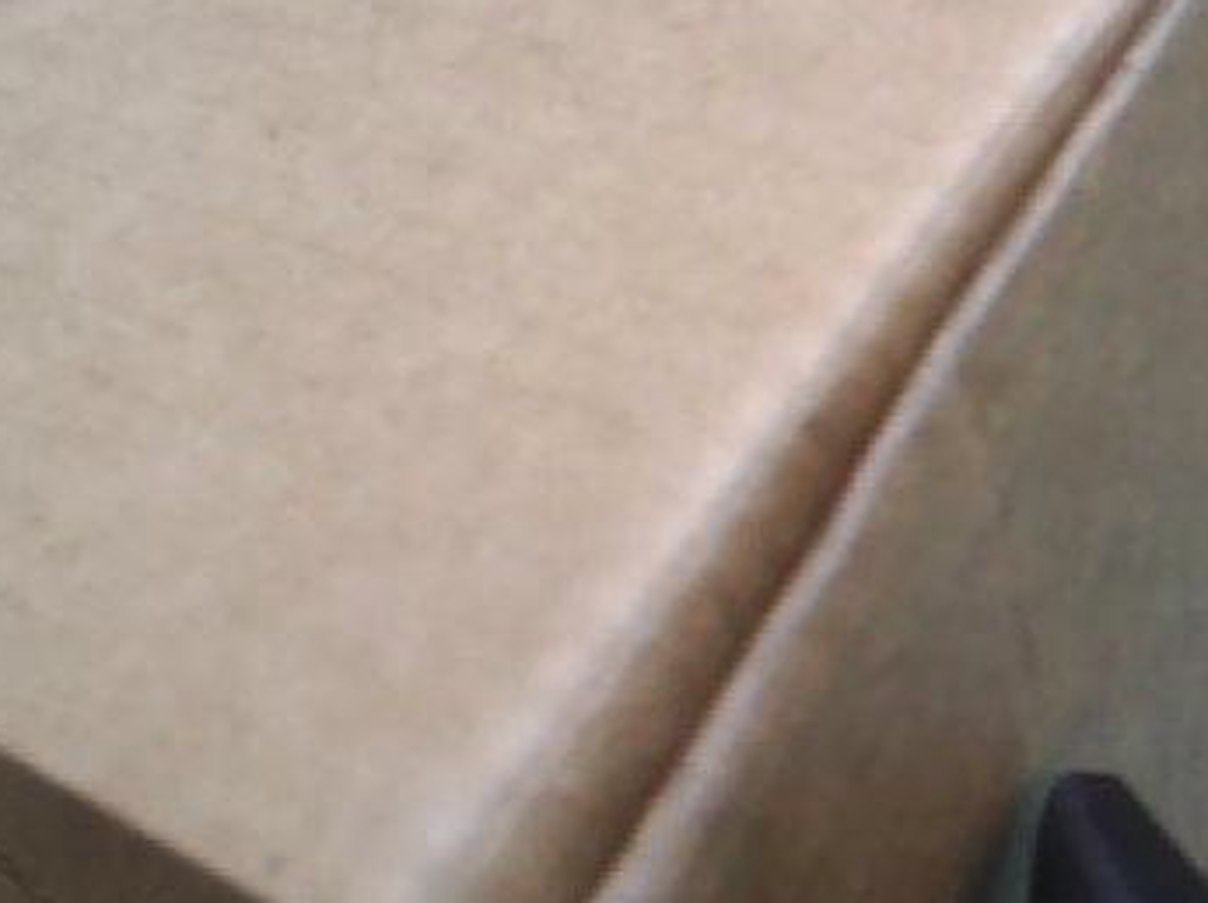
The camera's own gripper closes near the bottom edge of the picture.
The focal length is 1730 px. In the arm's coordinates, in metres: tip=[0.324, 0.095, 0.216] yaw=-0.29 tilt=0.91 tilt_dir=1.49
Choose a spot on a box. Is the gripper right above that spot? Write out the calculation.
Box: at (400, 211)
Spot straight below the gripper: (834, 894)
Error right in the picture ≈ -0.014 m
Error up in the picture ≈ 0.025 m
Picture right, in the arm's axes = (cos(yaw), sin(yaw)) = (cos(-0.29), sin(-0.29)) = (0.958, -0.286)
Picture up, in the arm's axes = (-sin(yaw), cos(yaw)) = (0.286, 0.958)
Move = error right · picture right + error up · picture up = -0.014 · (0.958, -0.286) + 0.025 · (0.286, 0.958) = (-0.006, 0.028) m
Target = tip + move = (0.324, 0.095) + (-0.006, 0.028) = (0.318, 0.123) m
Length of the move = √((-0.006)² + 0.028²) = 0.029 m
Lined up (within 0.02 m)? 0.029 ≥ 0.02, so no
